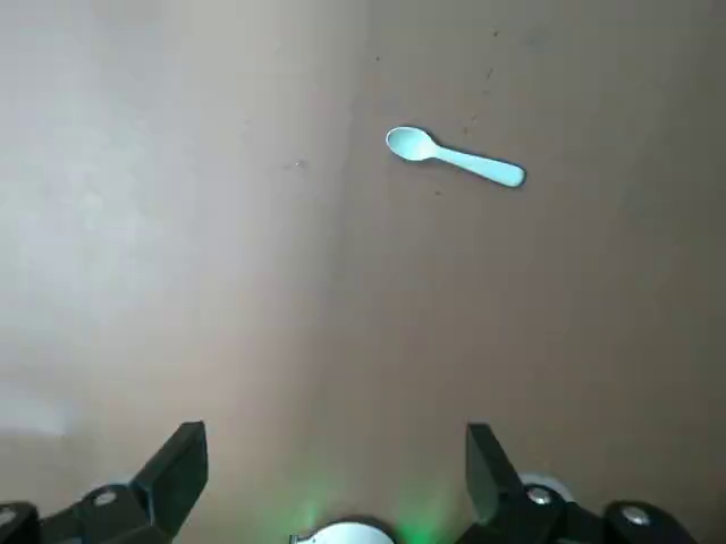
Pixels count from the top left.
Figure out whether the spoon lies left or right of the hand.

right

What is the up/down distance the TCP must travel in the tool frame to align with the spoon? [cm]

up by 14.4 cm

